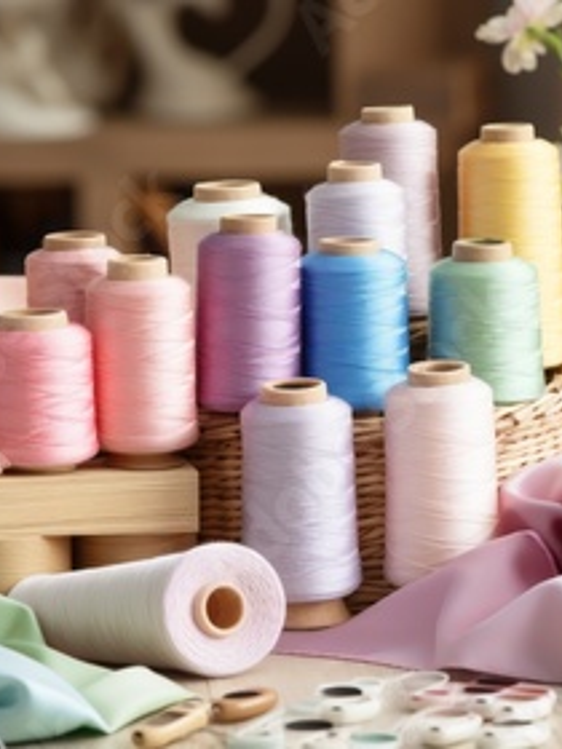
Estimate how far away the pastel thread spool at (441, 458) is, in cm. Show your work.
Edges: (429, 359), (429, 572)
Real span ≈ 8.3 cm
Apparent span = 572 - 359 = 213 px
Focal length ≈ 3350 px
Depth = focal length · real span / apparent span = 3350 · 8.3 / 213 = 130.5 cm
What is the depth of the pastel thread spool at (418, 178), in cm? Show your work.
Edges: (407, 104), (412, 315)
Real span ≈ 8.9 cm
Apparent span = √((412 - 407)² + (315 - 104)²) = 211 px
Depth = focal length · real span / apparent span = 3350 · 8.9 / 211 = 141.3 cm
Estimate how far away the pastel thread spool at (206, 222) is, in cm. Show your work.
Edges: (170, 271), (289, 205)
Real span ≈ 5.6 cm
Apparent span = √((289 - 170)² + (271 - 205)²) = 136 px
Depth = focal length · real span / apparent span = 3350 · 5.6 / 136 = 137.9 cm
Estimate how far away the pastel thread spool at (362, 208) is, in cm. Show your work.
Edges: (305, 209), (405, 209)
Real span ≈ 4.1 cm
Apparent span = 405 - 305 = 100 px
Depth = focal length · real span / apparent span = 3350 · 4.1 / 100 = 137.3 cm
